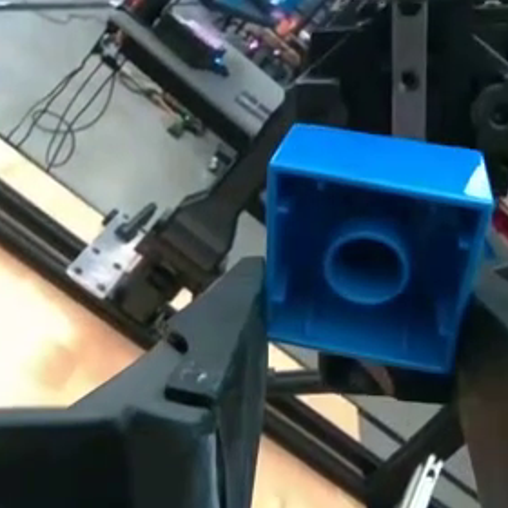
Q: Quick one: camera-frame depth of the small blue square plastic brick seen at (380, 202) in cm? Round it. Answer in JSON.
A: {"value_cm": 9}
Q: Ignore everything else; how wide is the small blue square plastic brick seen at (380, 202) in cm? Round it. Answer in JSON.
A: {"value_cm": 3}
